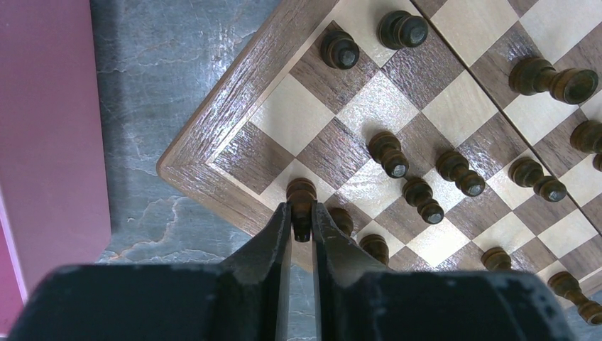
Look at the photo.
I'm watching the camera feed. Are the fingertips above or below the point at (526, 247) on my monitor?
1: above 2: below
1
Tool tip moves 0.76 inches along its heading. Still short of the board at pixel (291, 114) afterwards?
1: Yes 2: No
1
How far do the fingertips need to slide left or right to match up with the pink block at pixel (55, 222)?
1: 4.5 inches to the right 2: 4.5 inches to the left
2
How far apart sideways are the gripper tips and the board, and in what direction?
0.2 inches to the left
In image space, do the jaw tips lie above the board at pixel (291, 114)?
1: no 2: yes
1
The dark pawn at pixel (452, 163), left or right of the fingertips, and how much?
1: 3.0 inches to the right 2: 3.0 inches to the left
1
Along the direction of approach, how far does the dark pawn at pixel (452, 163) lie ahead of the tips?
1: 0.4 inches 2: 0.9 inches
2
